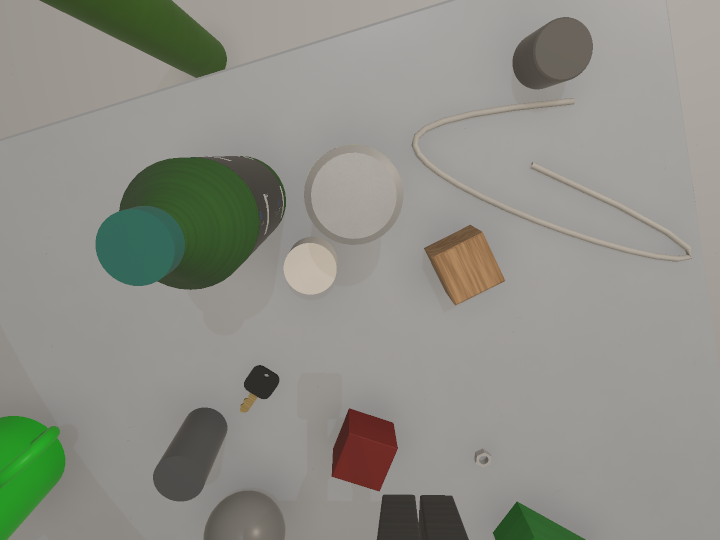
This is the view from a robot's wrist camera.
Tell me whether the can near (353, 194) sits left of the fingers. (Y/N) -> Y
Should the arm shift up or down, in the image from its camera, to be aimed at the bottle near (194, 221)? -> up
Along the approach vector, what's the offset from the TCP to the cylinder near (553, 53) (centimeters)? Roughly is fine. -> 29 centimetres
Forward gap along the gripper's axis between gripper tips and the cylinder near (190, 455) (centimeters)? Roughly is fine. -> 23 centimetres
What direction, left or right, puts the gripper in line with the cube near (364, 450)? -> left
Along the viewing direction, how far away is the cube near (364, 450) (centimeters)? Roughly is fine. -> 41 centimetres
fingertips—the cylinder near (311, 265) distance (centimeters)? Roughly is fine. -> 30 centimetres
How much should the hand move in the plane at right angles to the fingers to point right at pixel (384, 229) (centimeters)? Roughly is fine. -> 0 centimetres left, then 1 centimetre up
